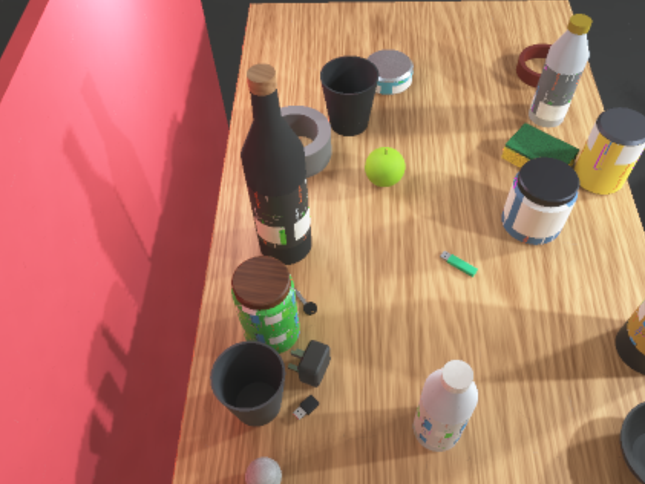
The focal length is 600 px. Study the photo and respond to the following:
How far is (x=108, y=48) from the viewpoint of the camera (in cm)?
75.6

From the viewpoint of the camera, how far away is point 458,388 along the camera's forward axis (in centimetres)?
56.2

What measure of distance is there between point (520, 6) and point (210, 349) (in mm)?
892

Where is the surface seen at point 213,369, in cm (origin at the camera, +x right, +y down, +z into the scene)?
(-12.1, 14.3, 65.9)

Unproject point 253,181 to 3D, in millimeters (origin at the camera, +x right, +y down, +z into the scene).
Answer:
(-82, -71, 711)

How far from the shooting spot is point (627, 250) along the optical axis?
83.9cm

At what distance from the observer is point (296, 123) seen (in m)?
0.969

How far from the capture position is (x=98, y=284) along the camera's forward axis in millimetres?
721

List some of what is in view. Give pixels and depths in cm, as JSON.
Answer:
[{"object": "charger", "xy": [311, 362], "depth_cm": 70.7}]

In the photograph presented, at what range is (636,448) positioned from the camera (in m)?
0.675

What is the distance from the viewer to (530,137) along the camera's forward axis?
36.59 inches

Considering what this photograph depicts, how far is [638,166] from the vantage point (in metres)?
2.141

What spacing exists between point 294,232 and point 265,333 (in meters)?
0.150
